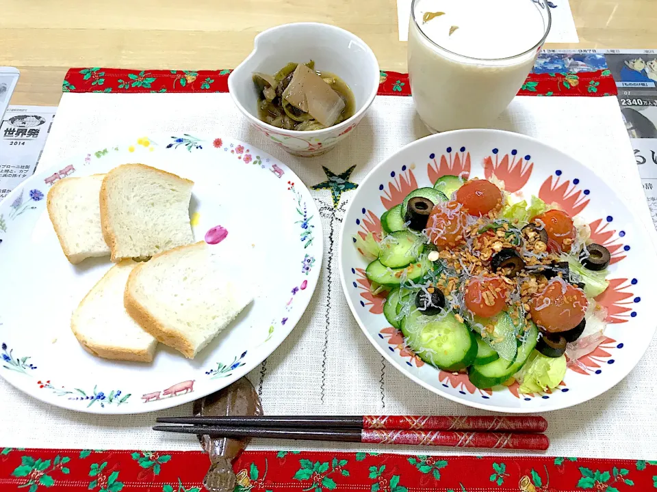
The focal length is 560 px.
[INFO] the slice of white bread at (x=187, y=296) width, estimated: 0.065 meters.
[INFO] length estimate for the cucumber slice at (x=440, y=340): 0.045 meters.
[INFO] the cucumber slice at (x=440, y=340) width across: 0.030 meters.
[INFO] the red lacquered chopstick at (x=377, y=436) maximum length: 0.220 meters.
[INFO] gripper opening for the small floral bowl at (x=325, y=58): 0.094 meters.
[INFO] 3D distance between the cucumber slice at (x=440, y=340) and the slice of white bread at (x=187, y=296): 0.154 meters.
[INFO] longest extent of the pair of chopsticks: 0.221 meters.
